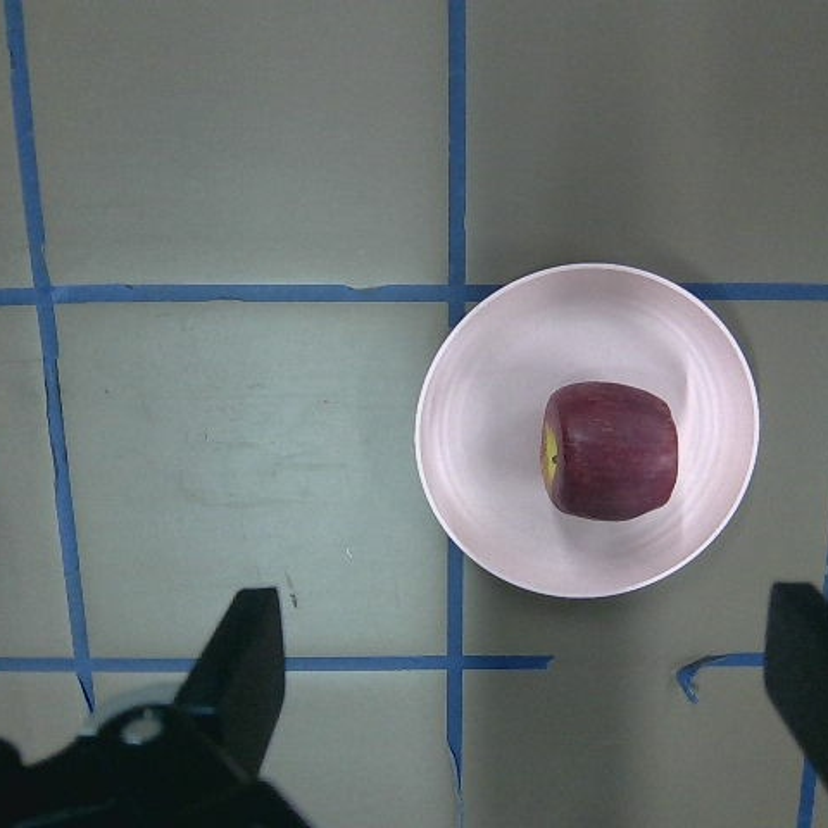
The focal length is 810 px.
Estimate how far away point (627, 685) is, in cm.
52.7
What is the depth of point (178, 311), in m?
0.470
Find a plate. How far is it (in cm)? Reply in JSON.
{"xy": [575, 323], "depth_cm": 47.0}
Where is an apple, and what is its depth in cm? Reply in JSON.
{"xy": [609, 432], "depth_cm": 40.9}
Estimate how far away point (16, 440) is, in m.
0.486
